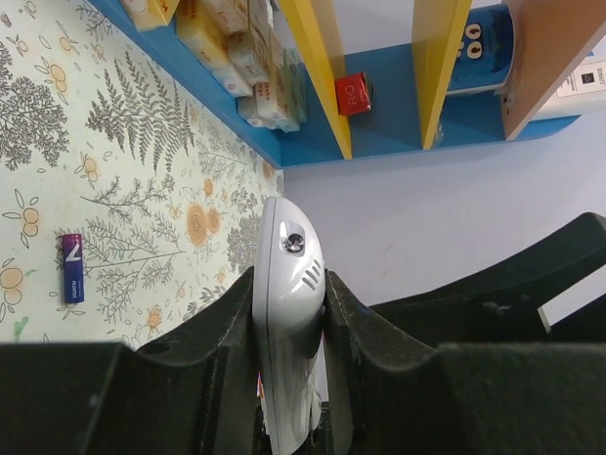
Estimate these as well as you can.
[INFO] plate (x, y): Not visible
[INFO] floral cloth in view: Yes
